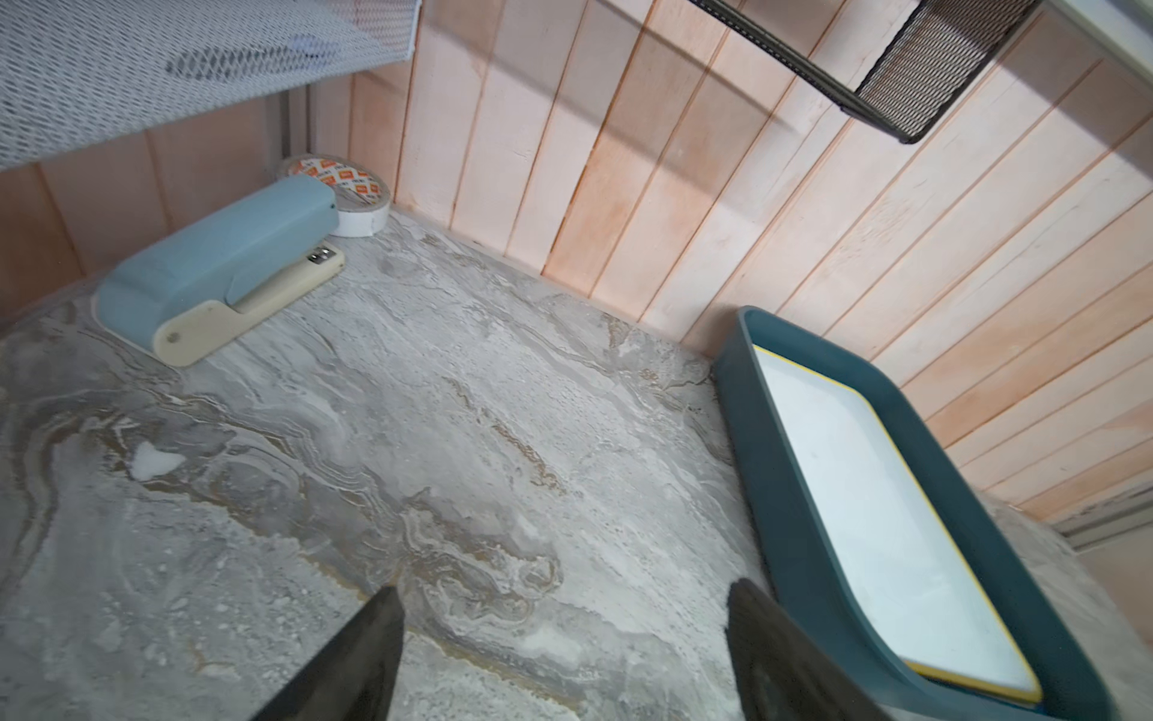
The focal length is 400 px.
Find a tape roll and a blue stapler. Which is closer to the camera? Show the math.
Tape roll: pixel (362, 191), depth ≈ 38.9 cm
Blue stapler: pixel (226, 271), depth ≈ 24.2 cm
Depths: 24.2 < 38.9
Closer to the camera: blue stapler
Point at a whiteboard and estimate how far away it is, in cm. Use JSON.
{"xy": [919, 594], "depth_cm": 34.3}
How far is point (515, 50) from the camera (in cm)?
35.3
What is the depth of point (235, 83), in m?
0.21
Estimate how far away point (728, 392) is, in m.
0.42
